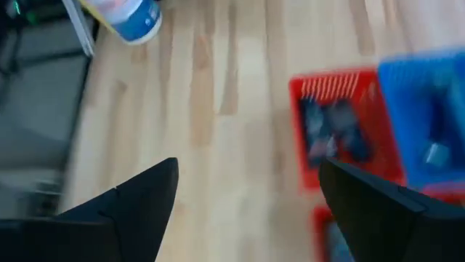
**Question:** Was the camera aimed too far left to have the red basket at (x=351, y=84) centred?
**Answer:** yes

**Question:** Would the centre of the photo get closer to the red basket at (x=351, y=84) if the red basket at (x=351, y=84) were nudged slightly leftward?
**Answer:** yes

